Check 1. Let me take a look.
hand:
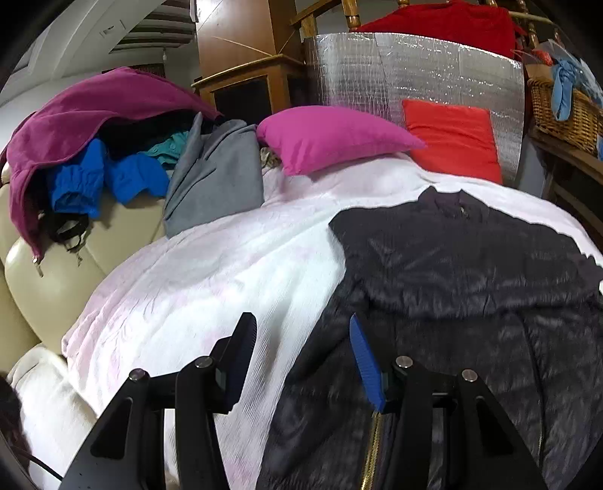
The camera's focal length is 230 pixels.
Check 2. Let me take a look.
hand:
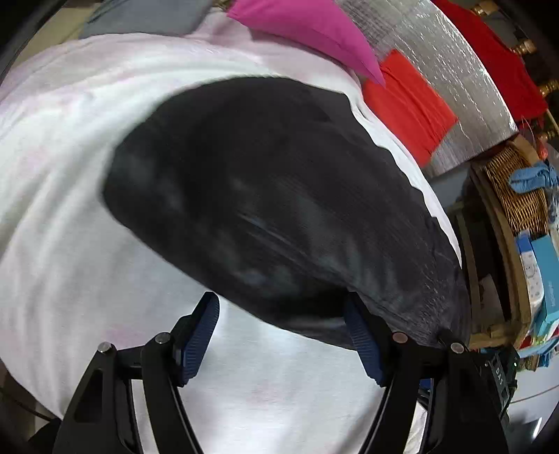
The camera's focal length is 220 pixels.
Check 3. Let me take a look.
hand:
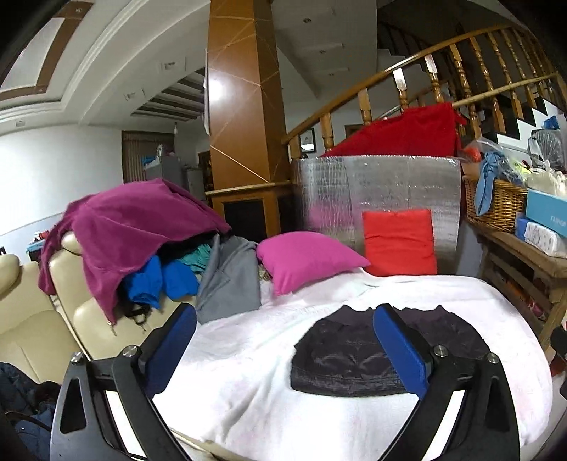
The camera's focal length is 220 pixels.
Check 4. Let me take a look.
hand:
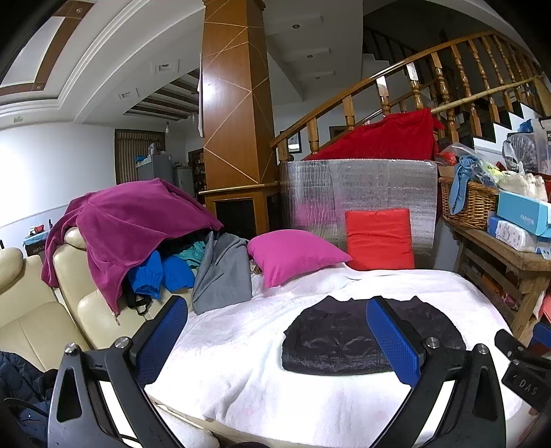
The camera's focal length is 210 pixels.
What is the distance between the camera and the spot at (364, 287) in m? approximately 0.874 m
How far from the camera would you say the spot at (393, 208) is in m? approximately 1.172 m
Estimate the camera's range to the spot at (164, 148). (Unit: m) approximately 4.442 m
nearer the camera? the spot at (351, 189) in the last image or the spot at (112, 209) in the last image the spot at (112, 209) in the last image
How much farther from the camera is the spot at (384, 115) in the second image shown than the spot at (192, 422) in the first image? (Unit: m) 0.524 m
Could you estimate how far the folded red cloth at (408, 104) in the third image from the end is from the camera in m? approximately 0.570 m
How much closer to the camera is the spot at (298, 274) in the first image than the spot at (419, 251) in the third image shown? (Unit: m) 0.649 m
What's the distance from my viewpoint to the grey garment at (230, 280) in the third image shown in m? approximately 0.879 m
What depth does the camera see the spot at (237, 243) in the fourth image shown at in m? approximately 1.063 m
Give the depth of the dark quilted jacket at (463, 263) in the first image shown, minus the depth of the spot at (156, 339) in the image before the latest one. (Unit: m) 0.145 m
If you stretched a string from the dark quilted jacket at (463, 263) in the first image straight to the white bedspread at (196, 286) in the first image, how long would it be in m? approximately 0.366 m
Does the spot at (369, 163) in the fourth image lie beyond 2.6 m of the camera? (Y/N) N
